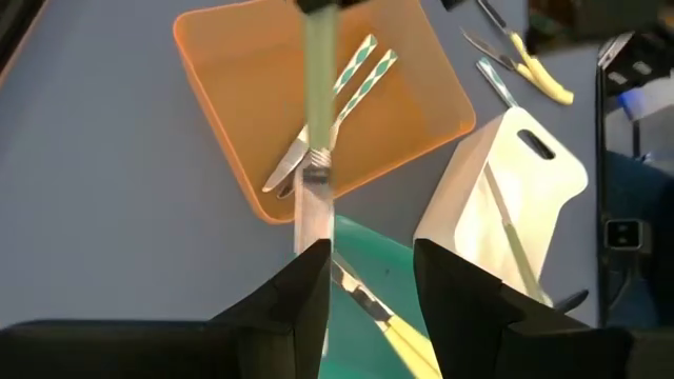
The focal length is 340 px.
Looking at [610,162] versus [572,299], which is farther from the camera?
[610,162]

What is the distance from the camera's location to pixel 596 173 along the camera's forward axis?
541 millimetres

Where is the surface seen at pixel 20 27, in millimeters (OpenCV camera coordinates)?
(-262, -135, 278)

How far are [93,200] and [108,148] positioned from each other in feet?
0.151

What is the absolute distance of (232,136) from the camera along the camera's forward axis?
1.087 ft

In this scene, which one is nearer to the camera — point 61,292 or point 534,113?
point 61,292

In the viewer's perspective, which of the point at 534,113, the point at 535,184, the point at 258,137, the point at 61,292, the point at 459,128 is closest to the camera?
the point at 61,292

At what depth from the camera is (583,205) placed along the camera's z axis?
1.687 feet

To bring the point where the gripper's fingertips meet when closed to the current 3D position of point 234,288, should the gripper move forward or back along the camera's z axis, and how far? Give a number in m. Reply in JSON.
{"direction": "forward", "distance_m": 0.198}

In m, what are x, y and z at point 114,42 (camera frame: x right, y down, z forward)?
(-0.206, -0.137, 0.307)

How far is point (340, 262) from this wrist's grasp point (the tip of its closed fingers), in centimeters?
23.1

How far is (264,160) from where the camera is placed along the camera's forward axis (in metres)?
0.339

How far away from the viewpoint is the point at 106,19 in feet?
1.010

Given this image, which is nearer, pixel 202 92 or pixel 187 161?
pixel 202 92

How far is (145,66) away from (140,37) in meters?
0.030

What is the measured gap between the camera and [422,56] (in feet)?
1.275

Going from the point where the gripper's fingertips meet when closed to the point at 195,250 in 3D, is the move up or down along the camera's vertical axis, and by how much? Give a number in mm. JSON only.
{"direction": "down", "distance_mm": 32}

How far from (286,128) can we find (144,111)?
0.131 m

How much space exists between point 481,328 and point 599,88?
700mm

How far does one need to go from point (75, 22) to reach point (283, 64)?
0.187 meters

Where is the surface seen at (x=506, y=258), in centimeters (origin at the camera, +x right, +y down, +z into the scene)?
(19.7, 7.8, 40.2)

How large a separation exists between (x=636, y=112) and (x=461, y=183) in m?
0.750

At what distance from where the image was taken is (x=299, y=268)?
8.1 centimetres

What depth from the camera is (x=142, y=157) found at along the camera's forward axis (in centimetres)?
29.9

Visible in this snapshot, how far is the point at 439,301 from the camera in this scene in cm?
8.5

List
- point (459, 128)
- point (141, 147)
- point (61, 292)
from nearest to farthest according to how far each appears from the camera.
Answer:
point (61, 292) < point (141, 147) < point (459, 128)

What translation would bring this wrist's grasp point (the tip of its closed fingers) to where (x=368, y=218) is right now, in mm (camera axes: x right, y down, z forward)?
(20, 9, 262)
